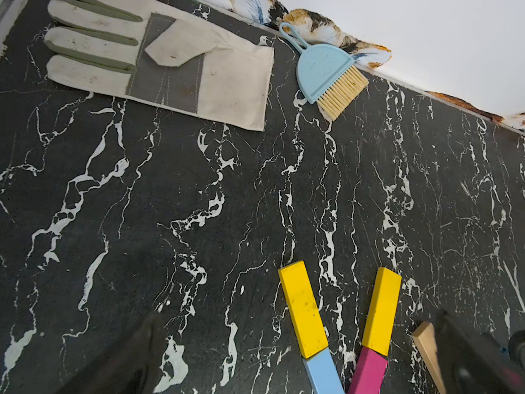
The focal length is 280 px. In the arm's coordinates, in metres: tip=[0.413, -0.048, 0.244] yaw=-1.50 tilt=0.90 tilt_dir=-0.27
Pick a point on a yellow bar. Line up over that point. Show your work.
Yellow bar: pixel (311, 335)
Spot straight below the gripper: (217, 296)
Error right in the image ≈ 0.101 m
Error up in the image ≈ -0.038 m
Image right, in the arm's axes = (cos(yaw), sin(yaw)) = (cos(-1.50), sin(-1.50)) = (0.071, -0.997)
Image up, in the arm's axes = (-sin(yaw), cos(yaw)) = (0.997, 0.071)
Move = error right * image right + error up * image up = 0.101 * (0.071, -0.997) + (-0.038) * (0.997, 0.071) = (-0.031, -0.103) m
New position = tip + move = (0.413, -0.048) + (-0.031, -0.103) = (0.382, -0.151) m
Length of the move = sqrt((-0.031)^2 + (-0.103)^2) = 0.108 m
Lined up before the move (within 0.02 m)? 0.108 >= 0.02, so no
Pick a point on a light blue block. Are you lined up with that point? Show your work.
Light blue block: pixel (319, 366)
Spot straight below the gripper: (217, 296)
Error right in the image ≈ 0.110 m
Error up in the image ≈ -0.066 m
Image right, in the arm's axes = (cos(yaw), sin(yaw)) = (cos(-1.50), sin(-1.50)) = (0.071, -0.997)
Image up, in the arm's axes = (-sin(yaw), cos(yaw)) = (0.997, 0.071)
Move = error right * image right + error up * image up = 0.110 * (0.071, -0.997) + (-0.066) * (0.997, 0.071) = (-0.058, -0.114) m
New position = tip + move = (0.413, -0.048) + (-0.058, -0.114) = (0.355, -0.162) m
Length of the move = sqrt((-0.058)^2 + (-0.114)^2) = 0.128 m
Lined up (within 0.02 m)? 0.128 >= 0.02, so no
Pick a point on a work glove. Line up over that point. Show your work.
Work glove: pixel (204, 73)
Spot straight below the gripper: (217, 296)
Error right in the image ≈ -0.044 m
Error up in the image ≈ 0.246 m
Image right, in the arm's axes = (cos(yaw), sin(yaw)) = (cos(-1.50), sin(-1.50)) = (0.071, -0.997)
Image up, in the arm's axes = (-sin(yaw), cos(yaw)) = (0.997, 0.071)
Move = error right * image right + error up * image up = -0.044 * (0.071, -0.997) + 0.246 * (0.997, 0.071) = (0.242, 0.061) m
New position = tip + move = (0.413, -0.048) + (0.242, 0.061) = (0.655, 0.013) m
Length of the move = sqrt(0.242^2 + 0.061^2) = 0.250 m
Lined up before the move (within 0.02 m)? 0.250 >= 0.02, so no
